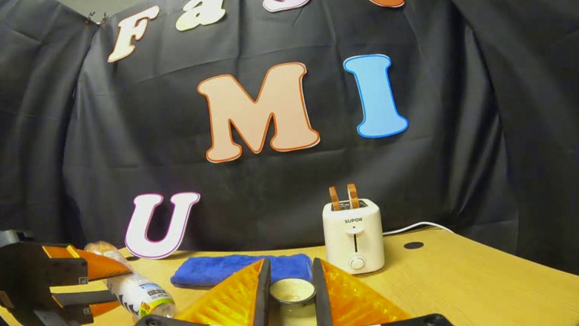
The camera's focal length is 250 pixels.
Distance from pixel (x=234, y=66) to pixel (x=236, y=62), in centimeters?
About 2.0 cm.
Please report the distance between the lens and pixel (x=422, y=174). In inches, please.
The depth is 26.2 in.
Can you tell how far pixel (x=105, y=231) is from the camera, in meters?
Looks like 0.777 m.
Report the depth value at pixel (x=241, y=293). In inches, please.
The camera is 4.2 in from pixel (x=241, y=293).
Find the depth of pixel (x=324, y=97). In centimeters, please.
Close to 74.1 cm.
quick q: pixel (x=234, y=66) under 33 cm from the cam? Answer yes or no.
No.
